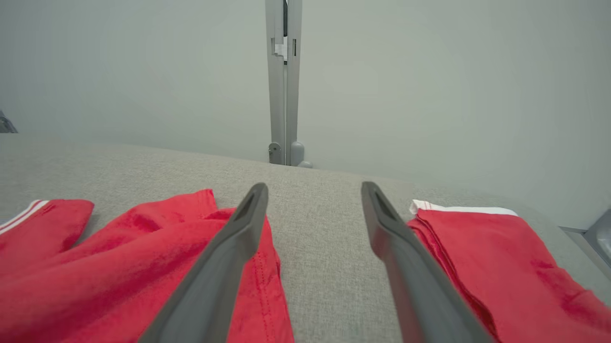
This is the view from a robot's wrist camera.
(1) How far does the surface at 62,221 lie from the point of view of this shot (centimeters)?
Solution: 20.8 cm
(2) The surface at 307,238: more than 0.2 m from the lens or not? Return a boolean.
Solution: true
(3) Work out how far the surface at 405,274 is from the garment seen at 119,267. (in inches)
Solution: 7.4 in
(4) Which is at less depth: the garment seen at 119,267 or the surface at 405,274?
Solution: the surface at 405,274
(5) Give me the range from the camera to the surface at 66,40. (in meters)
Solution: 0.591 m
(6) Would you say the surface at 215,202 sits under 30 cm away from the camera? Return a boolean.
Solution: true
